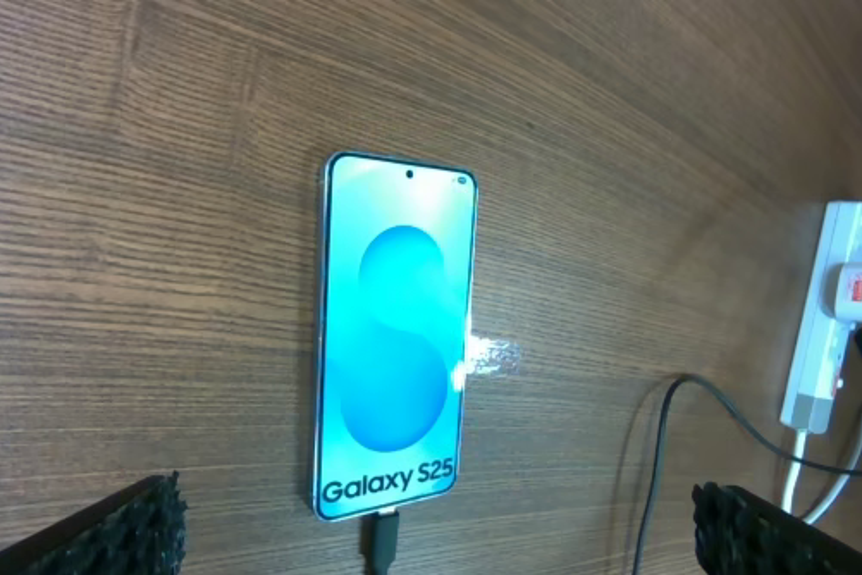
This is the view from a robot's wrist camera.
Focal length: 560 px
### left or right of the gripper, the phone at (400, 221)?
left

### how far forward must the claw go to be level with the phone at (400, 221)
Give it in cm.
14.5

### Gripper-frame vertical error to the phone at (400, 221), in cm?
0.7 up

